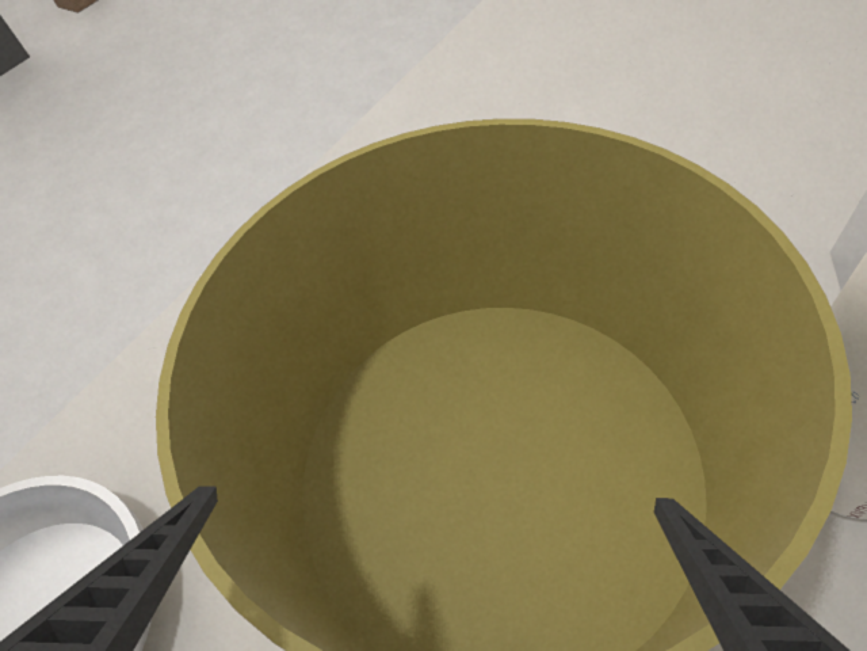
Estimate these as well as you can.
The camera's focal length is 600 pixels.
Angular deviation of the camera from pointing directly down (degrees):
37
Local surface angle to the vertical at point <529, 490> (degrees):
90
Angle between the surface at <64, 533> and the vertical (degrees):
90
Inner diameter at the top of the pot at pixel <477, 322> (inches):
7.7
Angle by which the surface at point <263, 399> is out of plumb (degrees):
4
